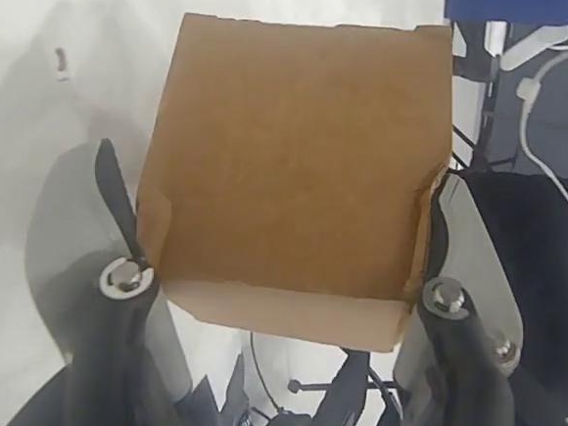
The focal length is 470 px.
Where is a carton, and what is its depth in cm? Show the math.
Pixel: (296, 166)
Opposite edges: (150, 143), (428, 193)
Size in pixels = sqrt((428 - 150)^2 + (193 - 143)^2) = 282 px
True size ≈ 7.4 cm
Depth = focal length * true size / size in pixels = 470 * 7.4 / 282 = 12.3 cm
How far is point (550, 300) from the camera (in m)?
0.718
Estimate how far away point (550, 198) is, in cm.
77.5
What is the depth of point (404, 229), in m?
0.116
